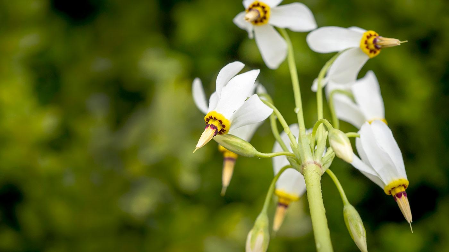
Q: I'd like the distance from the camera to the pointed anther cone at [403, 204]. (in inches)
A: ~3.9 inches
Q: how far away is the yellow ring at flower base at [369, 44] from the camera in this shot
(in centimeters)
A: ~10.9 centimeters
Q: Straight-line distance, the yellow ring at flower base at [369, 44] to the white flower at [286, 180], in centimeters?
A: ~2.9 centimeters
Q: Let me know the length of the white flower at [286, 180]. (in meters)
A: ~0.019 meters
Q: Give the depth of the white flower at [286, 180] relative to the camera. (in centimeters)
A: ~11.5 centimeters
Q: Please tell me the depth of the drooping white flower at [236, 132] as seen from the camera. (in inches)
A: ~4.6 inches
